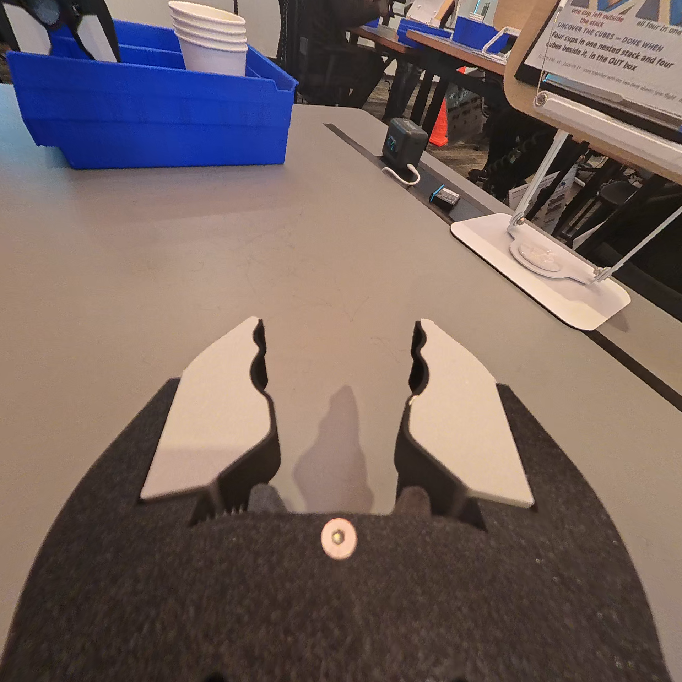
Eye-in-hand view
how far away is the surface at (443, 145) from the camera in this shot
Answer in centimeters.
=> 330.3
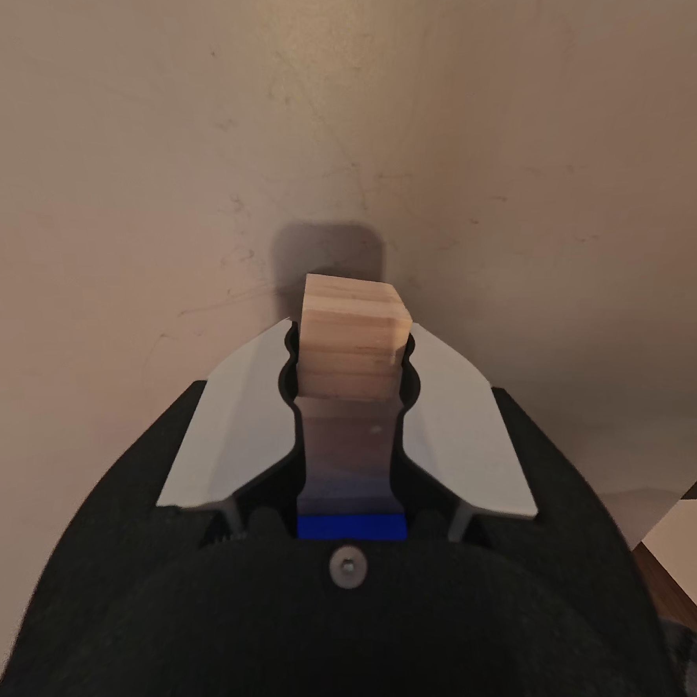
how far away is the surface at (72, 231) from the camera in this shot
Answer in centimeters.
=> 12.4
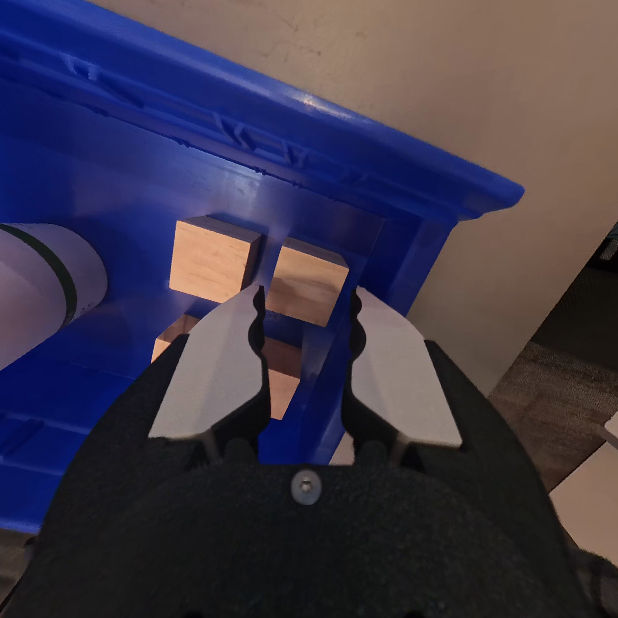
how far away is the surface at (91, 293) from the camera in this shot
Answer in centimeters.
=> 16.9
